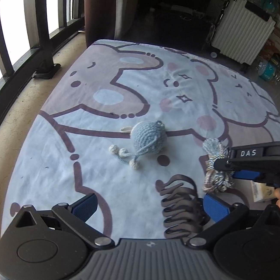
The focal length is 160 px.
Comparing the surface at (x=271, y=207) and the cartoon bedsheet at (x=112, y=163), the more distant object is the cartoon bedsheet at (x=112, y=163).
The surface at (x=140, y=209) lies at roughly 0.216 meters from the camera.
As the crow flies, the cartoon bedsheet at (x=112, y=163) to the surface at (x=23, y=167) is 0.165 meters.
Of the two, the surface at (x=27, y=119) and the surface at (x=23, y=167), the one nearest the camera is the surface at (x=23, y=167).
